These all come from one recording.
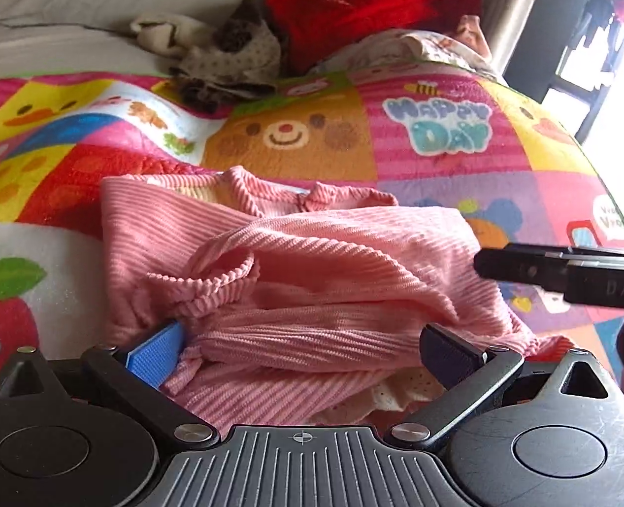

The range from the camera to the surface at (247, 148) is 390 millimeters.
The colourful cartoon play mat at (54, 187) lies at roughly 193 millimeters from the camera.
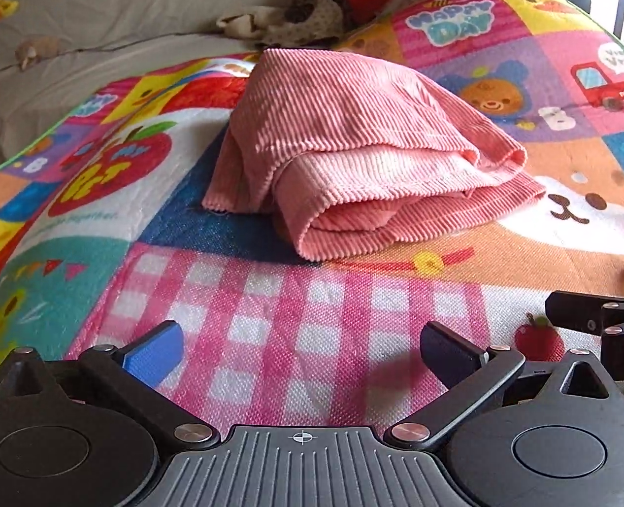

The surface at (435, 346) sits 125 millimeters from the camera.
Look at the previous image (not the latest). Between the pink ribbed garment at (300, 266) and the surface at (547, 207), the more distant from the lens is the surface at (547, 207).
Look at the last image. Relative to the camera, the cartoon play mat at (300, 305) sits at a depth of 169 millimeters.
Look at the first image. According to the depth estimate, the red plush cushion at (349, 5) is 699 millimeters from the camera.
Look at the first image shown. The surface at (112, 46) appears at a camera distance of 650 millimeters.
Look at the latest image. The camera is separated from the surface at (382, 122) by 205 millimeters.
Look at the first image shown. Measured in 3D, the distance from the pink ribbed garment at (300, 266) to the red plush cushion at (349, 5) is 784 millimeters.
